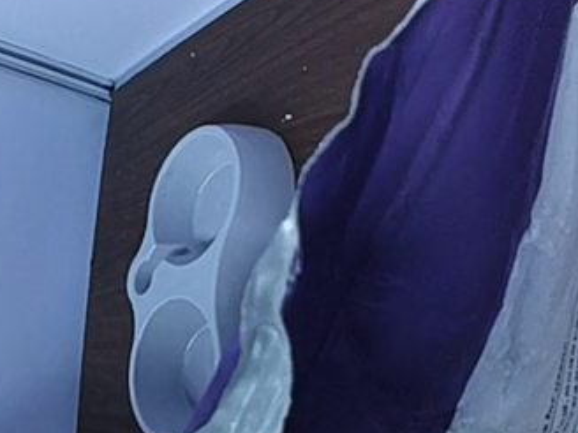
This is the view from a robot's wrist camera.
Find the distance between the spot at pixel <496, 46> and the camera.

Around 115 mm.

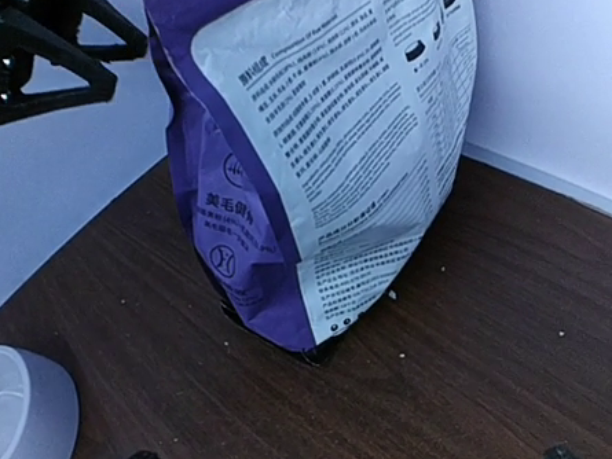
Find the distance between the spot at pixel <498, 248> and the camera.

Around 373 mm.

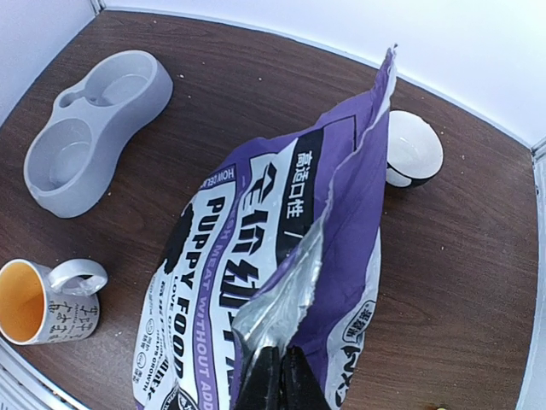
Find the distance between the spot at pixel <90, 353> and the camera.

Around 288 mm.

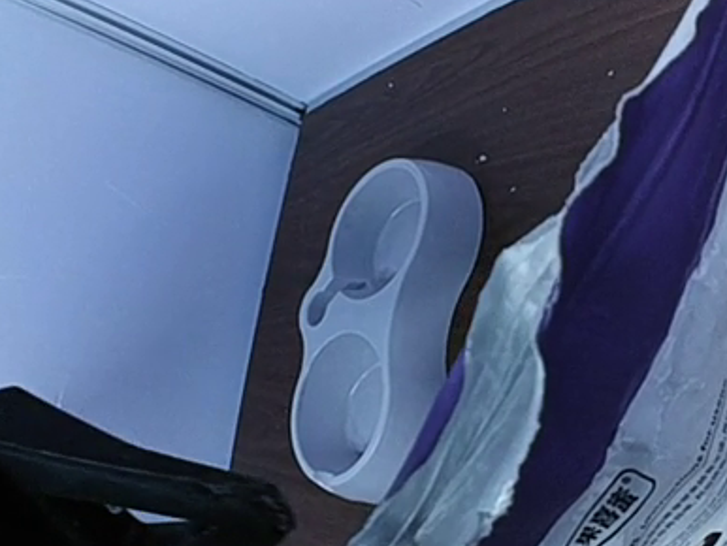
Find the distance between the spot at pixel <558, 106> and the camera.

Around 491 mm.

